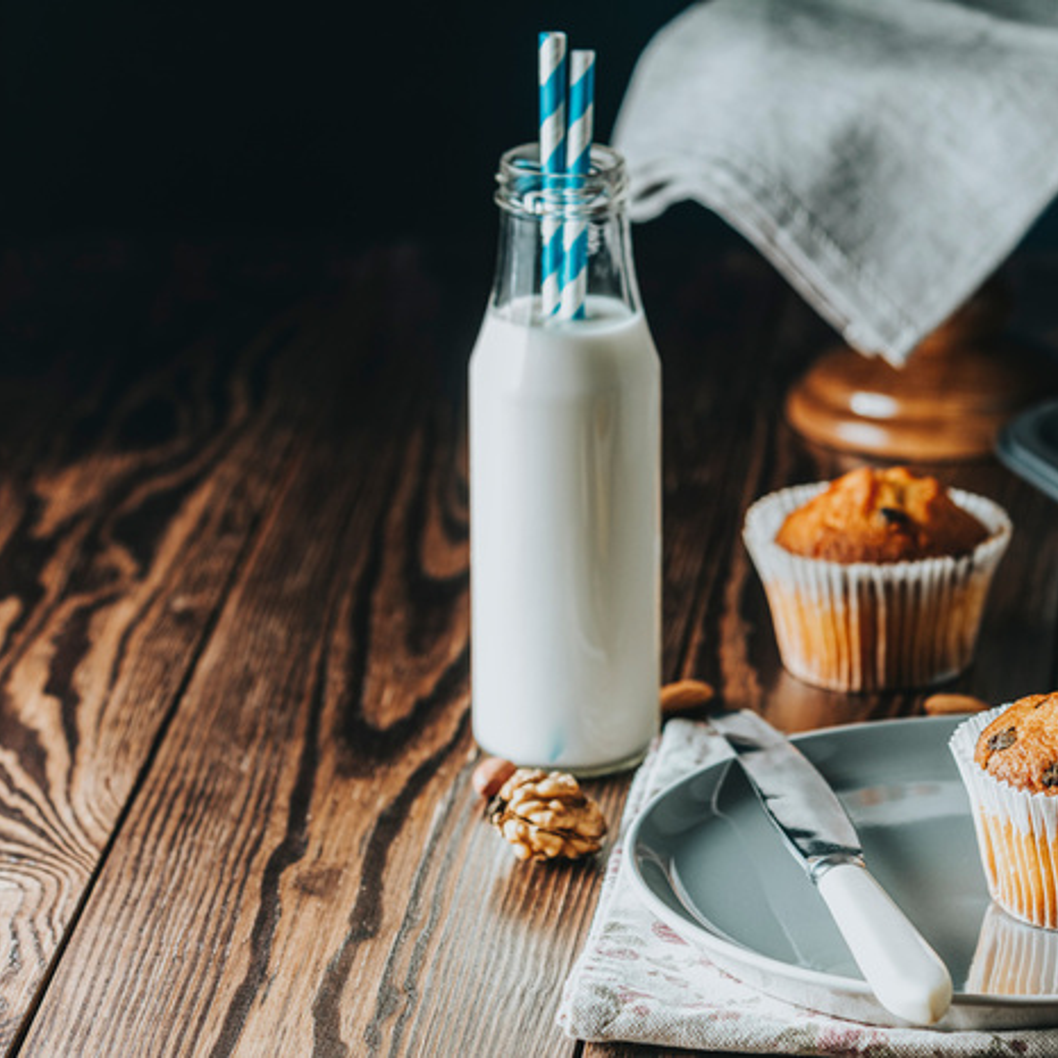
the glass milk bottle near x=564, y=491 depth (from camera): 83.0 cm
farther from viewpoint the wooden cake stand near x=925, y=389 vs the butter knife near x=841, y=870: The wooden cake stand
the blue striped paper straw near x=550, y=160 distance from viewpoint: 80.0 cm
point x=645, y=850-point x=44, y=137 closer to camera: Point x=645, y=850
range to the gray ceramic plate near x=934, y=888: 77.3 cm
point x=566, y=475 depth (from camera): 82.9 cm
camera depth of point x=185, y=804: 84.7 cm
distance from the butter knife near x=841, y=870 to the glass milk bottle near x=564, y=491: 14.4 cm
